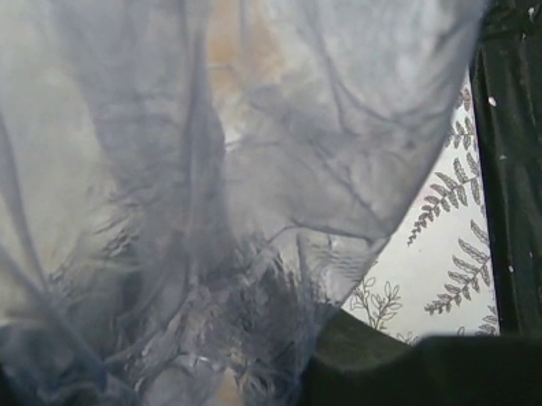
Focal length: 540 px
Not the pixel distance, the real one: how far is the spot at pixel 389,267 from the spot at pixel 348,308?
roughly 2.5 cm
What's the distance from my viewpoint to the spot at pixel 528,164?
roughly 25.3 cm
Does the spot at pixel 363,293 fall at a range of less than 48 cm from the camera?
yes
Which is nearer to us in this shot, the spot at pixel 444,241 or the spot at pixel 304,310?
the spot at pixel 304,310
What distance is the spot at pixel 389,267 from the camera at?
roughly 23.7 cm
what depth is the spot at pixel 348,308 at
roughly 23.3 cm
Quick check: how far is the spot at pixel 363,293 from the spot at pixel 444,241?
roughly 4.1 cm
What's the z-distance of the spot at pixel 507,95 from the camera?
roughly 26.0 cm
